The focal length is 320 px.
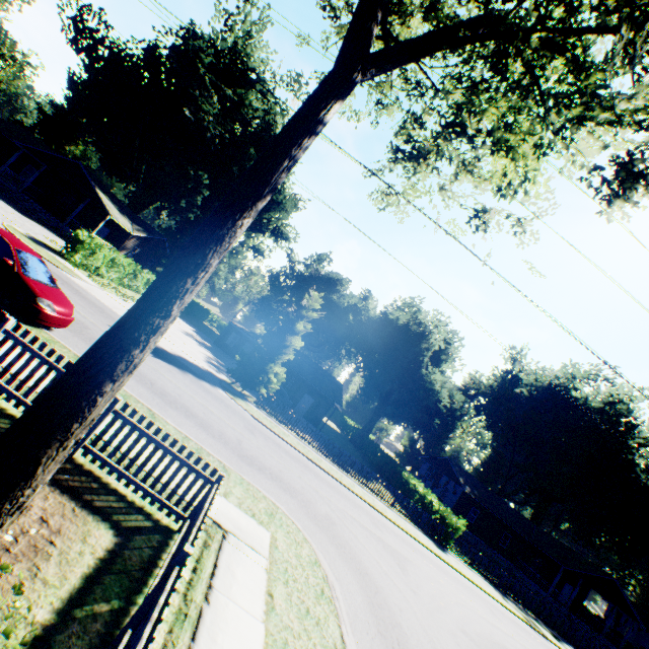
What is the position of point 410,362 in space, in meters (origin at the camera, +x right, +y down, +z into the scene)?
(11.25, 4.99, 42.59)

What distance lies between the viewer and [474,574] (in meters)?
22.0

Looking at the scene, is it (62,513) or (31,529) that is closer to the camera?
(31,529)

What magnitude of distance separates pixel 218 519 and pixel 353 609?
13.5 ft

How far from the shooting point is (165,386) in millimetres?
13148

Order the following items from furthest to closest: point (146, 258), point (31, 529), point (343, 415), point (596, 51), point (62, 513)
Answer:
point (343, 415)
point (146, 258)
point (596, 51)
point (62, 513)
point (31, 529)

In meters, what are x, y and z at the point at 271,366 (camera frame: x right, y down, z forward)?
(-3.79, 3.00, 23.11)

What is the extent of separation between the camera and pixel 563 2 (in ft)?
15.5

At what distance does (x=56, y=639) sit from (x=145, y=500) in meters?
2.96

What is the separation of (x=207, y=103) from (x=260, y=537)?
3969cm

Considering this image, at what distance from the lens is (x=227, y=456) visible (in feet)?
36.6

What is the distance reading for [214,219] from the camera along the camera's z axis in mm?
4648

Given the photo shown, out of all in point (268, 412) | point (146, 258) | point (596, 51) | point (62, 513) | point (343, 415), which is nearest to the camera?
point (62, 513)

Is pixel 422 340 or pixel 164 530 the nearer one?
pixel 164 530

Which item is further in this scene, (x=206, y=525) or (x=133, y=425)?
(x=206, y=525)

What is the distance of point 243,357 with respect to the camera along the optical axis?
2167 centimetres

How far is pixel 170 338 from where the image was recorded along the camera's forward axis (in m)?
23.4

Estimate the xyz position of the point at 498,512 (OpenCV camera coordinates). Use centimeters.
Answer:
(2035, 2201, 3797)

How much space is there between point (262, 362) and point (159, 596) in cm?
1978

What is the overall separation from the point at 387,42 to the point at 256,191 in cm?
651

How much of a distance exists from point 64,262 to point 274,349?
14.5m

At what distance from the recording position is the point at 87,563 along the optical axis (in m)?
4.44

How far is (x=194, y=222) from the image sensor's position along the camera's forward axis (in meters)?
44.7
